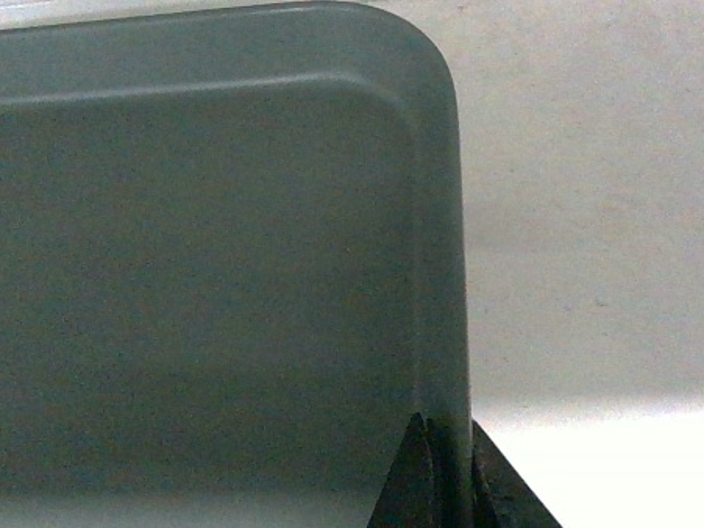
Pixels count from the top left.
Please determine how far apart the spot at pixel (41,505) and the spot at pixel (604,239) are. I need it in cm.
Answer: 18.5 centimetres.
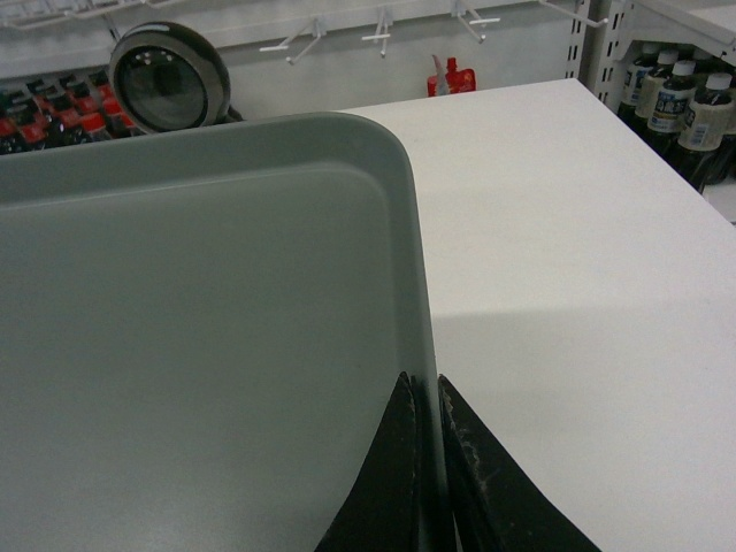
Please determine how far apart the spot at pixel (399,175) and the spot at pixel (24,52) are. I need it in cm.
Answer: 115.6 centimetres.
